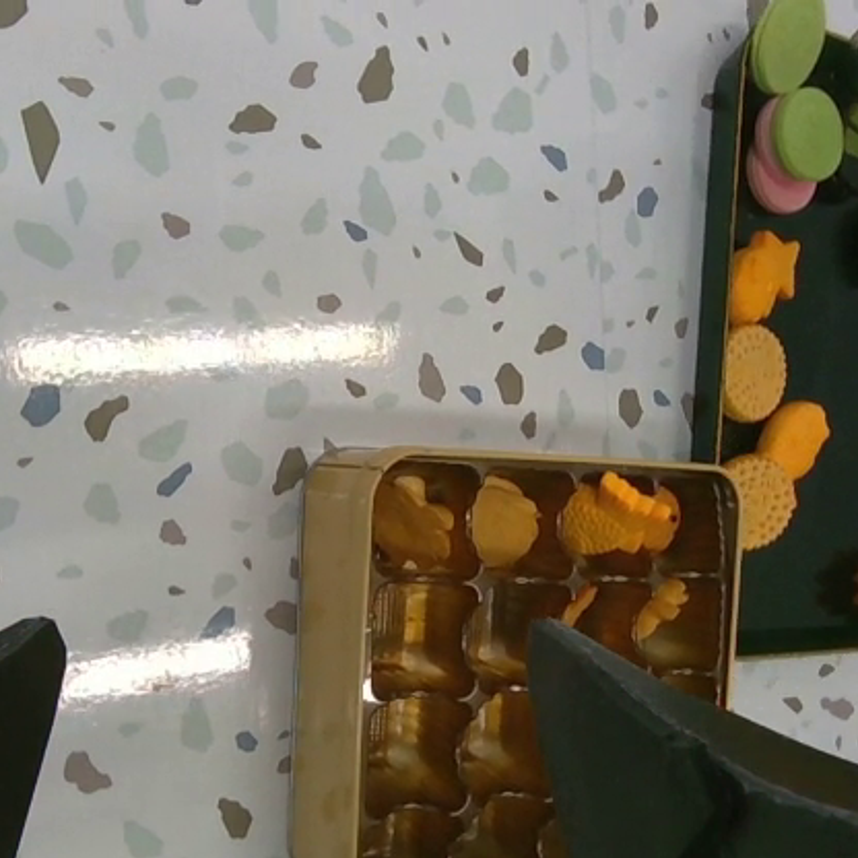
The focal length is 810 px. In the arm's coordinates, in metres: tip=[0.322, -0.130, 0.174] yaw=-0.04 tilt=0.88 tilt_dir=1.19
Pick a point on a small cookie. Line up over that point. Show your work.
Small cookie: pixel (768, 500)
Going straight down, the gripper lands at: (140, 555)
Error right in the picture ≈ 0.306 m
Error up in the picture ≈ 0.020 m
Picture right, in the arm's axes = (cos(yaw), sin(yaw)) = (cos(-0.04), sin(-0.04)) = (0.999, -0.040)
Picture up, in the arm's axes = (-sin(yaw), cos(yaw)) = (0.040, 0.999)
Move = error right × picture right + error up × picture up = 0.306 × (0.999, -0.040) + 0.020 × (0.040, 0.999) = (0.306, 0.008) m
Target = tip + move = (0.322, -0.130) + (0.306, 0.008) = (0.628, -0.122) m
Distance to move = √(0.306² + 0.008²) = 0.306 m
Lined up before the move (within 0.02 m)? 0.306 ≥ 0.02, so no
